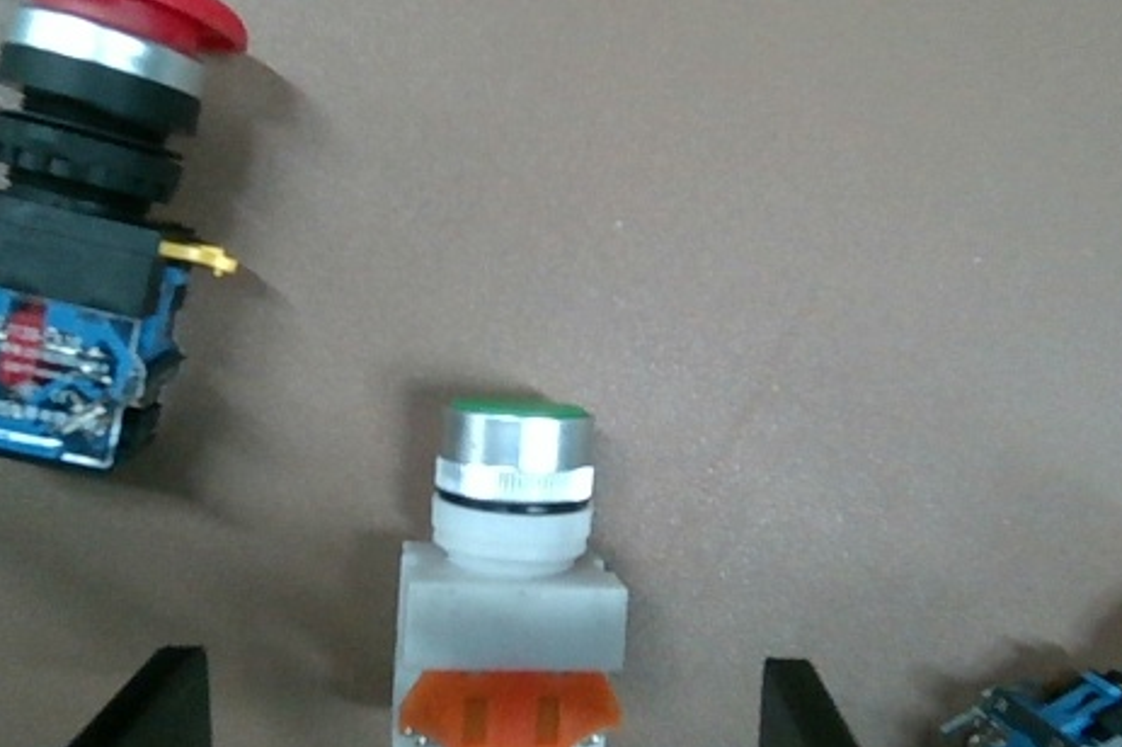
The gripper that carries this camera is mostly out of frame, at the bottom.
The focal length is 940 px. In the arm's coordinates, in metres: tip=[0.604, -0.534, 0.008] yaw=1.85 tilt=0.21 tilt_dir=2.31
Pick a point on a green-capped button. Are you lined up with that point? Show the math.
Green-capped button: at (510, 578)
Going straight down, the gripper lands at: (486, 712)
Gap right in the image ≈ 0.002 m
Gap up in the image ≈ 0.026 m
Image right, in the arm's axes = (cos(yaw), sin(yaw)) = (cos(1.85), sin(1.85)) = (-0.276, 0.961)
Image up, in the arm's axes = (-sin(yaw), cos(yaw)) = (-0.961, -0.276)
Move = gap right · image right + gap up · image up = 0.002 · (-0.276, 0.961) + 0.026 · (-0.961, -0.276) = (-0.026, -0.005) m
Goal = tip + move = (0.604, -0.534) + (-0.026, -0.005) = (0.578, -0.539) m
Length of the move = √((-0.026)² + (-0.005)²) = 0.026 m
Lined up (within 0.02 m)? 0.026 ≥ 0.02, so no
